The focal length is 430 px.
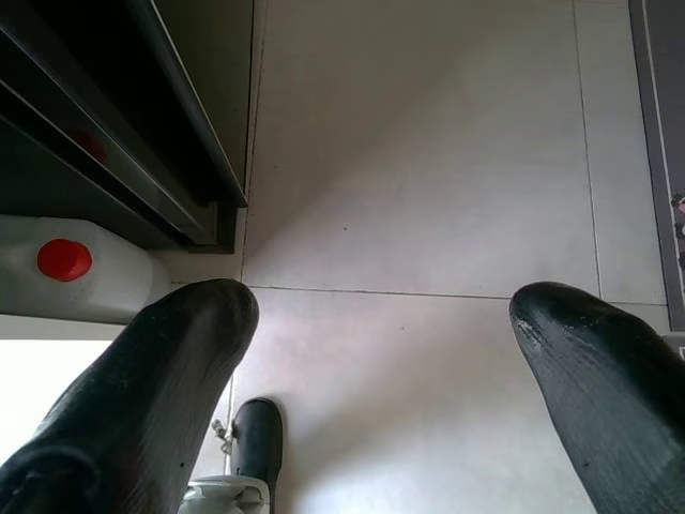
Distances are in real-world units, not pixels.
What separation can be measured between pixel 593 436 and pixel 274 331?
0.637 metres

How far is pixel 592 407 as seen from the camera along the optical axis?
0.072m

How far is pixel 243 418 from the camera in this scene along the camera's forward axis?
0.639 meters

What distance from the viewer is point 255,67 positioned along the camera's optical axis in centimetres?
76.7

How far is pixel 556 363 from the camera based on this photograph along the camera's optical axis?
0.271 ft

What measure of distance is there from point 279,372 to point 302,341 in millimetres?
58

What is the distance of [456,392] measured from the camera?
688mm

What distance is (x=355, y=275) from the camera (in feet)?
2.334

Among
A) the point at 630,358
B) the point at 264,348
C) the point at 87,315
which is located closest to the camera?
the point at 630,358

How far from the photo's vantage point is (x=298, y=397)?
67.0 cm

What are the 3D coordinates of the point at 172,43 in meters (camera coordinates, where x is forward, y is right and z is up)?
(0.286, -0.113, 0.141)

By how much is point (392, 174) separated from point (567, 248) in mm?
325

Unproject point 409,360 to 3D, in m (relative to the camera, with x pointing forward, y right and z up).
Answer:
(0.697, 0.106, -0.167)

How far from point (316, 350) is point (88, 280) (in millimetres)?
343

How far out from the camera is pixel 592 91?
808 millimetres

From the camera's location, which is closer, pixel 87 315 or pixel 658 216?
pixel 87 315

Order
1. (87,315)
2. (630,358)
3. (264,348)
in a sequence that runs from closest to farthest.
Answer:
(630,358) → (87,315) → (264,348)

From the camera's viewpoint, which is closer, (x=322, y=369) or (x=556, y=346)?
(x=556, y=346)

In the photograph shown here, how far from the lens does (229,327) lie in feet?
0.300

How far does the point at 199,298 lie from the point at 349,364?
0.627 m

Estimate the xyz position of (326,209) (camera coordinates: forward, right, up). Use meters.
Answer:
(0.732, -0.027, 0.078)

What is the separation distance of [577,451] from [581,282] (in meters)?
0.742

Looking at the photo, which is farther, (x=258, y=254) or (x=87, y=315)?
(x=258, y=254)
